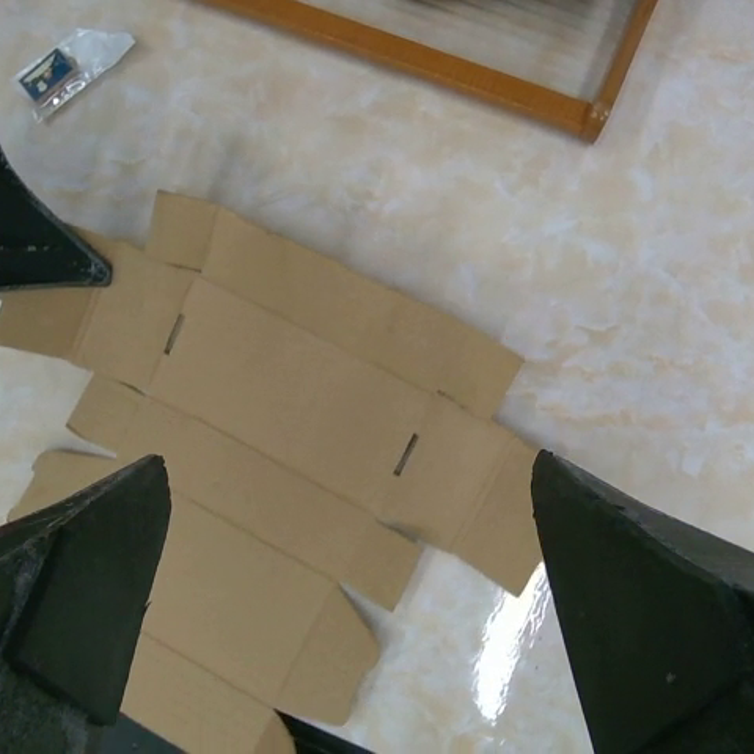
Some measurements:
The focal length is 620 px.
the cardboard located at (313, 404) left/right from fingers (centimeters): left 3.2
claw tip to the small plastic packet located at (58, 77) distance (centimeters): 44.6
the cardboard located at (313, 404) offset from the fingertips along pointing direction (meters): 0.174
